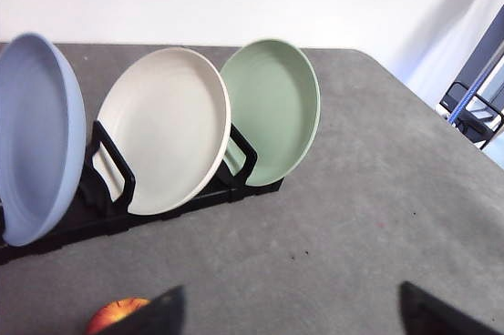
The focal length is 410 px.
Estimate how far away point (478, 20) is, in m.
1.455
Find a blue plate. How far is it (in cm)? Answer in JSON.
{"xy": [31, 131], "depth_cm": 43.2}
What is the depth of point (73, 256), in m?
0.443
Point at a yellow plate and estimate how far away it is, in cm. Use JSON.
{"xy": [163, 130], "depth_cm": 50.4}
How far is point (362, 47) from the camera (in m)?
1.191
